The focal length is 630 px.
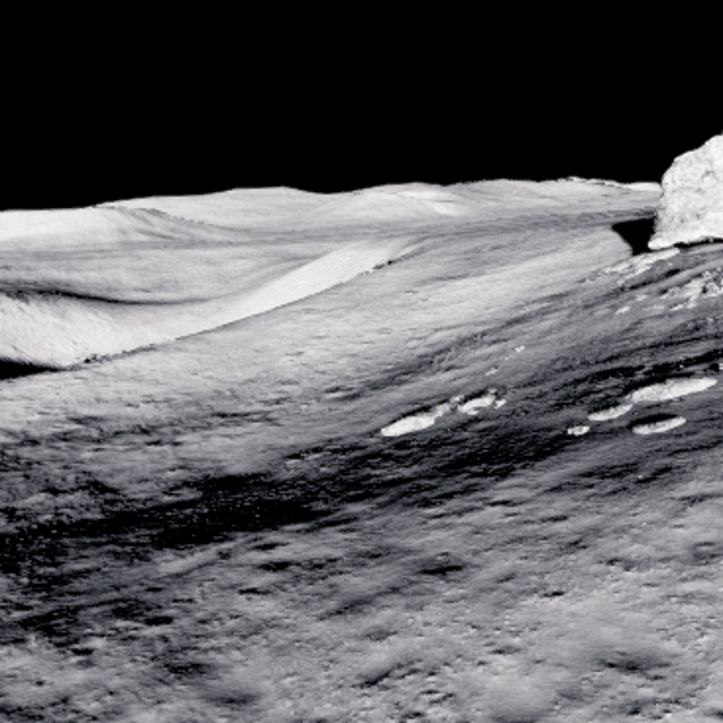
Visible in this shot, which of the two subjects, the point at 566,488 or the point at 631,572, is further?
the point at 566,488

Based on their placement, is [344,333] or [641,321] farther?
[344,333]

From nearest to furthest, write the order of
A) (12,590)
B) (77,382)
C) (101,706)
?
(101,706), (12,590), (77,382)

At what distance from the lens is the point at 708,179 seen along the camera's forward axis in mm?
36311

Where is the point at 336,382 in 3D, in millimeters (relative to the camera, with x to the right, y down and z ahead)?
(-1399, 1273, 36287)

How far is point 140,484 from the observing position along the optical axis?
24.8 meters

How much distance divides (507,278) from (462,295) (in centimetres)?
380

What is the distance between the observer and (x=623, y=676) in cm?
770

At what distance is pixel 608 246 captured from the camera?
153ft

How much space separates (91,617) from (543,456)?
10981mm

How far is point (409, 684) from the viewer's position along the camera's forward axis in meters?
8.69

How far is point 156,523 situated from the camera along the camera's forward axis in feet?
63.6

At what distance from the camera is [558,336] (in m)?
29.2

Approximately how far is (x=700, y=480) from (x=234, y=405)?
2863 cm

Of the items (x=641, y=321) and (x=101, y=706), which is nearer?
(x=101, y=706)

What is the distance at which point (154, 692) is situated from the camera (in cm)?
1034

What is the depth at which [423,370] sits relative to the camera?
32.4 m

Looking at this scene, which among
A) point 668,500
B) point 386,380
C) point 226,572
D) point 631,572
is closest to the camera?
point 631,572

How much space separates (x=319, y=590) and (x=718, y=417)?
31.8 feet

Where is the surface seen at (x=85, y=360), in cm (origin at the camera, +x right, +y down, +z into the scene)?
(-2424, 5, 5572)

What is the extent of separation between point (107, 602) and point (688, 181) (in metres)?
37.0

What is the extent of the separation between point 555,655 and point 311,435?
1862cm

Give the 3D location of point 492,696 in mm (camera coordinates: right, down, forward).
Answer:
(1712, 4398, 8032)
